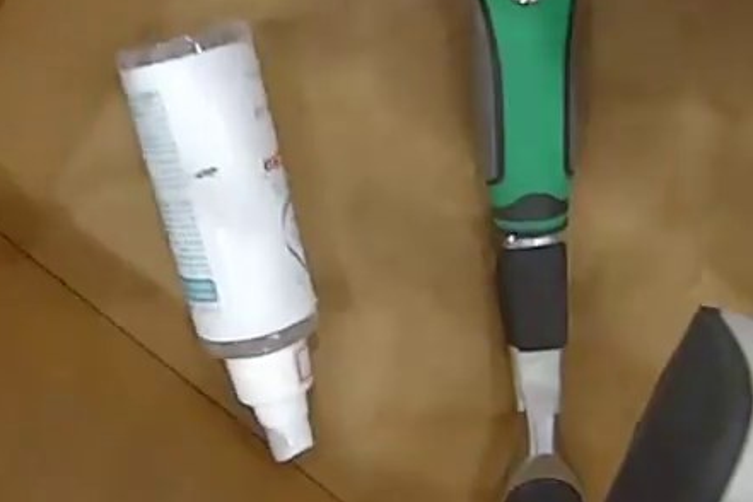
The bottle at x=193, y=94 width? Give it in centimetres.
Looks like 3.8 centimetres.
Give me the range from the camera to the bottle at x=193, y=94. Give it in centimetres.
Estimated at 22.9 centimetres.
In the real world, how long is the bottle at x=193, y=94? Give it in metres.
0.139 metres, roughly.
